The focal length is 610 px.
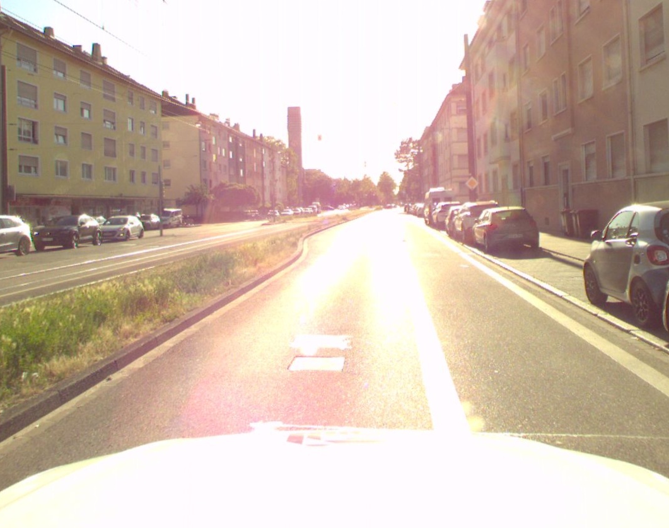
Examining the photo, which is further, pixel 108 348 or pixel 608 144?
pixel 608 144

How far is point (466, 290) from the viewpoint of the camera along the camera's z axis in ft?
37.2

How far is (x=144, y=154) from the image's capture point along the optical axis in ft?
224

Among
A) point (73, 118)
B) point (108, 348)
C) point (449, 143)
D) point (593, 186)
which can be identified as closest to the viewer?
point (108, 348)

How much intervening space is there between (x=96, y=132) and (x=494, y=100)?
3746 cm

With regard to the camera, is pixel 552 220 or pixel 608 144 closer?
pixel 608 144

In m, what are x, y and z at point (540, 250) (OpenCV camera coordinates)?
(6.50, -0.48, 19.46)

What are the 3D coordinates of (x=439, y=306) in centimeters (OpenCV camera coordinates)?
(159, 61, 947)

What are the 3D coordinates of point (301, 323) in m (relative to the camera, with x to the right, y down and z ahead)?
(-0.45, 0.75, 8.23)

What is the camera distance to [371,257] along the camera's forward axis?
1819cm

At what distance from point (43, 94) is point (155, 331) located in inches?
1884

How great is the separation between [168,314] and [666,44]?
15005 mm

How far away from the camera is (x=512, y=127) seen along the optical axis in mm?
36518

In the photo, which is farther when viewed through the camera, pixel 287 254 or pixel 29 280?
pixel 287 254

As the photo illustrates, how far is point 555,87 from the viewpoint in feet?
87.1

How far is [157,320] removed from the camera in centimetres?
784

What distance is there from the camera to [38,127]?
155ft

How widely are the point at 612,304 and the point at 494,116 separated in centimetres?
3192

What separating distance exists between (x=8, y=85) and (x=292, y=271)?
39.3 meters

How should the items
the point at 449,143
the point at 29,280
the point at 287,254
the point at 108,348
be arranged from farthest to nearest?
the point at 449,143 → the point at 287,254 → the point at 29,280 → the point at 108,348

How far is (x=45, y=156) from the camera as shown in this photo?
48.7 m

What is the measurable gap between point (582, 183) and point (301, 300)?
17485 millimetres

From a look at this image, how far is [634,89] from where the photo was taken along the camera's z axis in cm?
1826
